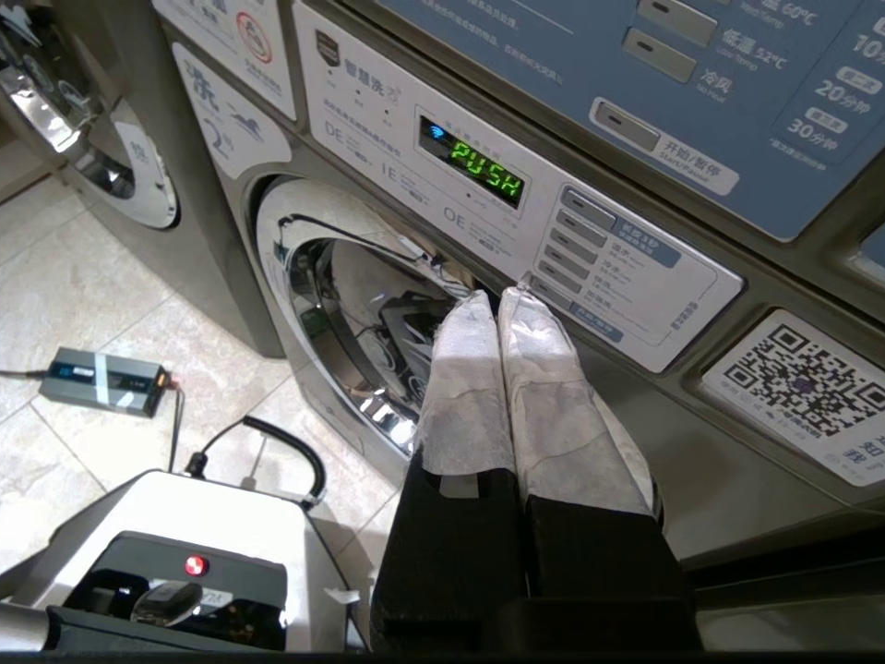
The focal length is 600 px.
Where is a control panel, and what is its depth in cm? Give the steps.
Pixel: (499, 184)
Opposite edges: (304, 80), (702, 328)
Size in the image = √((702 − 304)² + (328 − 80)²) = 469 px
Real size ≈ 27.7 cm
Distance = focal length × real size / size in the image = 600 × 27.7 / 469 = 35.4 cm
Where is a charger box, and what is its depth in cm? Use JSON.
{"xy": [102, 380], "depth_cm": 116.9}
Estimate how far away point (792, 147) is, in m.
0.206
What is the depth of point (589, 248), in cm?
31.3
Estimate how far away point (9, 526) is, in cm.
109.2
